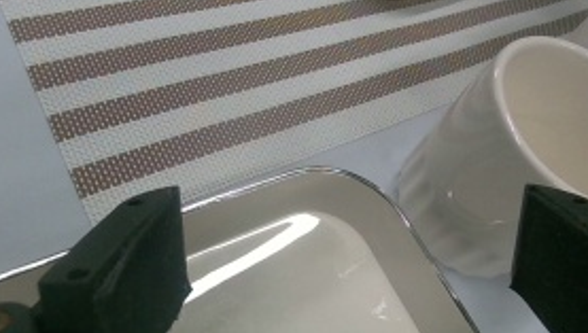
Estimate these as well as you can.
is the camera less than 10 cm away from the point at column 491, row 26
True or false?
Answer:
False.
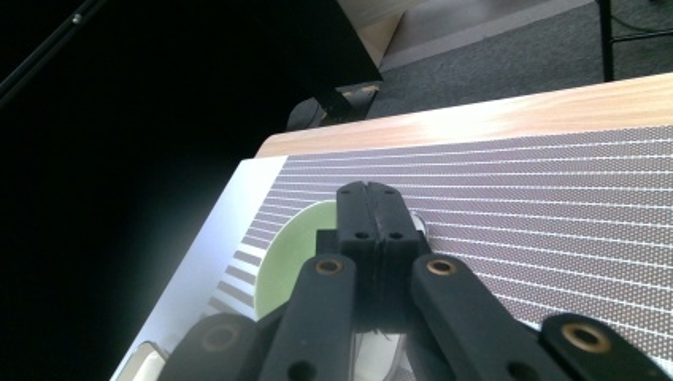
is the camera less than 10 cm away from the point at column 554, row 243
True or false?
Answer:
False.
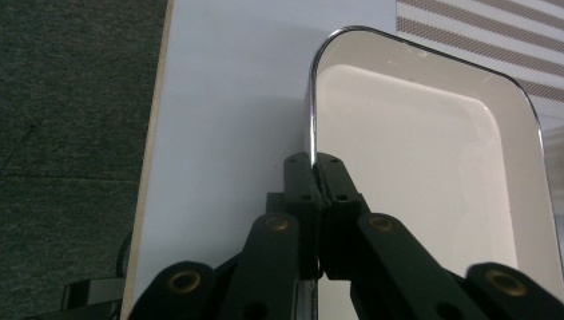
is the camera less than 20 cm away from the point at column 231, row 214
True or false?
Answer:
True.
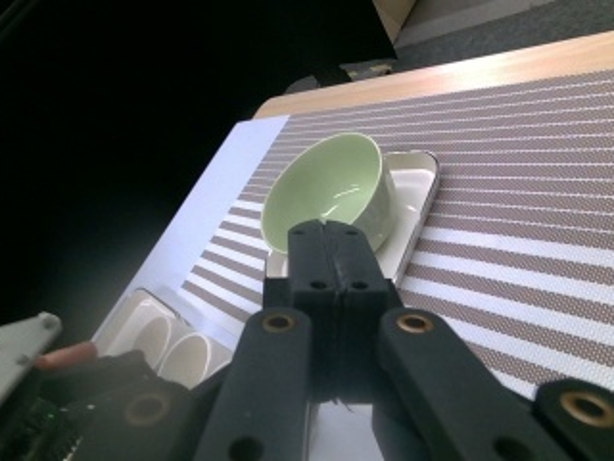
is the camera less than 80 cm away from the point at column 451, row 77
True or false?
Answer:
True.
